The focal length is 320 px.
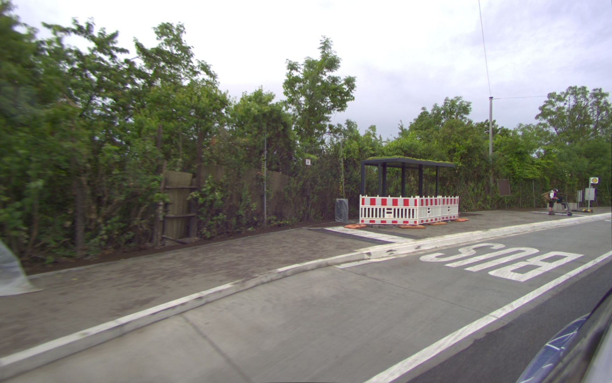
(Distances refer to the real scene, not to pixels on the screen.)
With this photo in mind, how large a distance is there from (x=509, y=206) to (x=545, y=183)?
7481 mm

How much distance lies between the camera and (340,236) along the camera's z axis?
881cm

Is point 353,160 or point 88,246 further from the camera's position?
point 353,160

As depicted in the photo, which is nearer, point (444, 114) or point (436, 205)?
point (436, 205)

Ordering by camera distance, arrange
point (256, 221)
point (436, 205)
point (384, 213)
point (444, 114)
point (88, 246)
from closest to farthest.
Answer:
1. point (88, 246)
2. point (256, 221)
3. point (436, 205)
4. point (384, 213)
5. point (444, 114)

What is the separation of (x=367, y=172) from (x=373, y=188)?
790 mm

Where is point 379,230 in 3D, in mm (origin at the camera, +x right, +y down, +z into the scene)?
(2470, 1299, 10077)

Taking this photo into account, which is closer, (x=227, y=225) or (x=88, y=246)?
(x=88, y=246)

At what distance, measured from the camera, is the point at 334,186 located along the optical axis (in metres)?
13.2

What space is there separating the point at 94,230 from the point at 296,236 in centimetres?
467

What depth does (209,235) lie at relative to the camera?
7565mm

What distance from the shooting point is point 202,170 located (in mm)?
7789

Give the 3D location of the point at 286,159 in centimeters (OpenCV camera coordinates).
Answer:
(-54, -96, 1094)

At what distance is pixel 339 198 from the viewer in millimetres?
12469

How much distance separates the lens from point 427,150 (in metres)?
19.2

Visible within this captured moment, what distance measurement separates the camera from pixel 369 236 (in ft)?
29.6

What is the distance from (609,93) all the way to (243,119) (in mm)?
46842

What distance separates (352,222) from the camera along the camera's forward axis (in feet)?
37.6

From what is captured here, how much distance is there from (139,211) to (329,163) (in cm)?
804

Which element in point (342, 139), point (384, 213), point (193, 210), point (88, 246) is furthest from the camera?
point (342, 139)

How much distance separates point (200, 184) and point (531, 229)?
12588 mm

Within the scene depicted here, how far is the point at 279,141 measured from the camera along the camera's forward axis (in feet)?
33.6

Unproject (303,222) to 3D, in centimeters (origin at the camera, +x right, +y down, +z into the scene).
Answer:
(6, 118, 1110)
